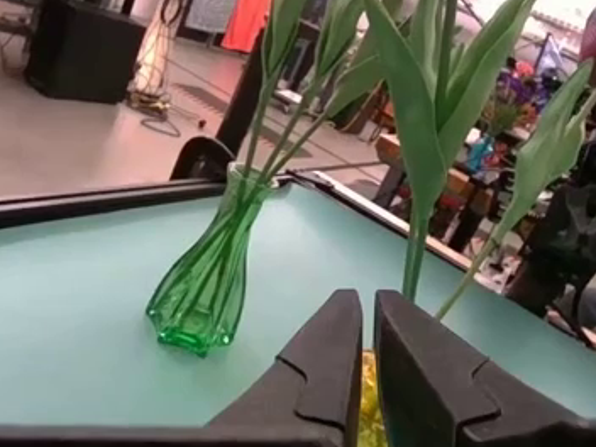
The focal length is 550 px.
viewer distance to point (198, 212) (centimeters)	59
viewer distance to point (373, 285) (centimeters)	60
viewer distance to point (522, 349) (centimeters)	60
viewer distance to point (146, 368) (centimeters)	35
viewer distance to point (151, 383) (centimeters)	34
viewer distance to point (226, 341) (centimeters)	40
